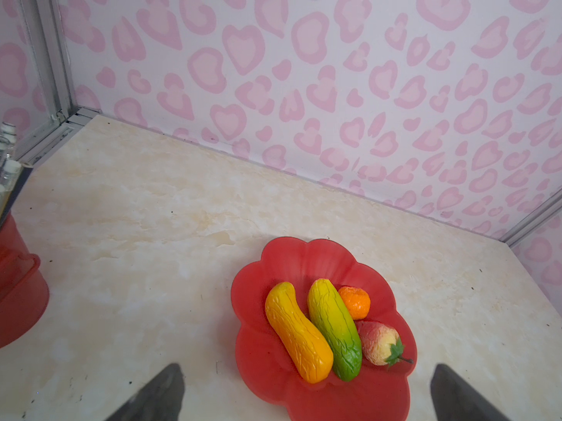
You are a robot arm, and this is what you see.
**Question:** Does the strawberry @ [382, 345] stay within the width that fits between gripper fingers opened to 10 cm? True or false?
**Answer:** true

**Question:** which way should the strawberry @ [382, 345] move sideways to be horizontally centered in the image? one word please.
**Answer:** left

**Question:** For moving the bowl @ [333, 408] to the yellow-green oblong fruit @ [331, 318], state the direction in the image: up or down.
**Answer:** up

